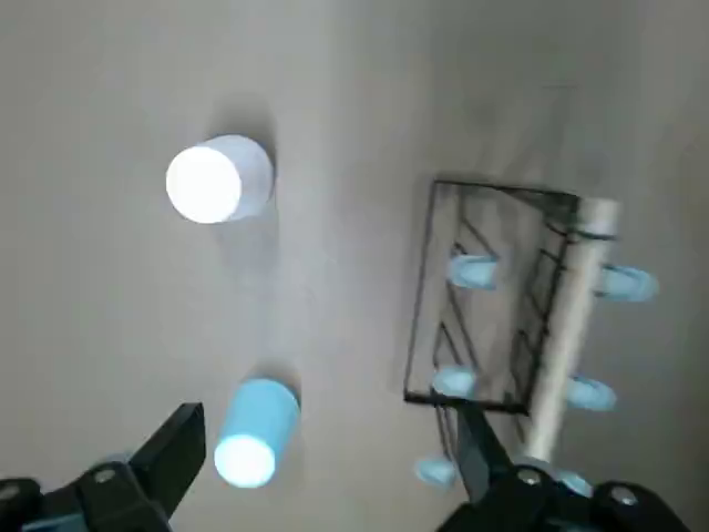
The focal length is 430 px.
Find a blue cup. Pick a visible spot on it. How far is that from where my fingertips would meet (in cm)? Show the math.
Where the fingertips would meet: pixel (333, 411), depth ≈ 15.6 cm
Blue cup: pixel (258, 432), depth ≈ 38.7 cm
Forward = object depth - fingertip depth = 38.7 - 15.6 = 23.1 cm
Right of the fingertips ≈ -8.0 cm
Down from the fingertips ≈ 9.4 cm
Distance = √(forward² + right² + down²) = √(23.1² + (-8.0)² + 9.4²) = 26.2 cm
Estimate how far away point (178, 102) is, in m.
0.39
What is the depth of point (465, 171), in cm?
39.9
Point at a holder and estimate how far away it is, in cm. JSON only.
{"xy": [522, 300], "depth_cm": 42.9}
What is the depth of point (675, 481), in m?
0.48
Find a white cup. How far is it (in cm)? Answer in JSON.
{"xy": [217, 180], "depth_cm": 32.4}
